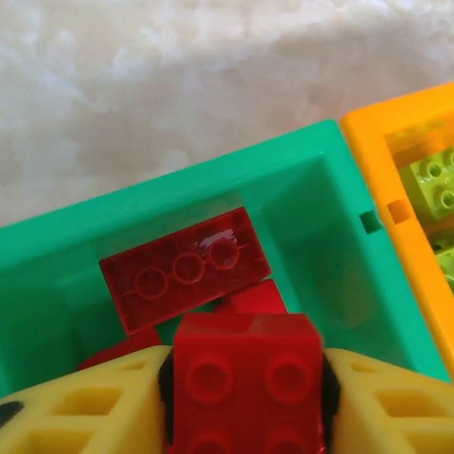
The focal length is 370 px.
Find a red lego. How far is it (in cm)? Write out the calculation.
Location: (248, 373)
Endpoints: (174, 383), (322, 383)
Size in the image = 322 - 174 = 148 px
Real size ~ 3.1 cm
Depth = focal length * real size / size in the image = 370 * 3.1 / 148 = 7.8 cm
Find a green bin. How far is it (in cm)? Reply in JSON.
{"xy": [327, 213], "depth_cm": 12.6}
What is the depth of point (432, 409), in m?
0.067
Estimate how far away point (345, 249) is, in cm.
12.4
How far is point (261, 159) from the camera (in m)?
0.112
